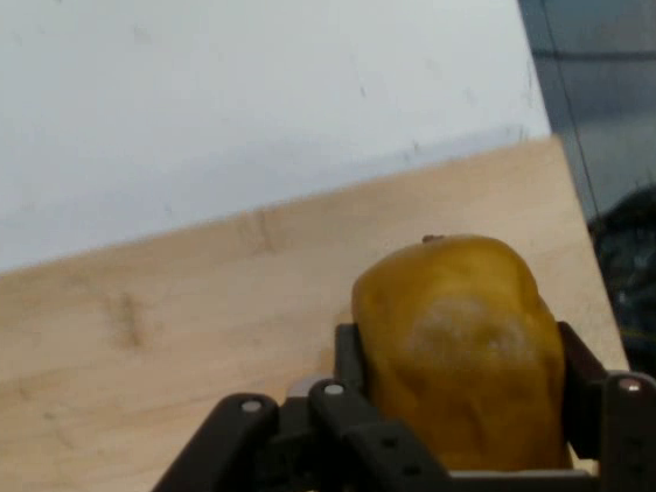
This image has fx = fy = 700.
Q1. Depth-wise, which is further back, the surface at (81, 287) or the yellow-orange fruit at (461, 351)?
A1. The surface at (81, 287).

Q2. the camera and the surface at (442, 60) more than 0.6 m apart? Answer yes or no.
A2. No.

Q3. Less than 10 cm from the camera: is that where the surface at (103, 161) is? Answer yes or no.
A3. No.

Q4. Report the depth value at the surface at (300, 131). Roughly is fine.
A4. 32 cm.

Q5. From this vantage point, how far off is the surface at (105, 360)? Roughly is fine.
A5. 29 cm.

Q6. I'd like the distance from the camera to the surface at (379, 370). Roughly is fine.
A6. 17 cm.

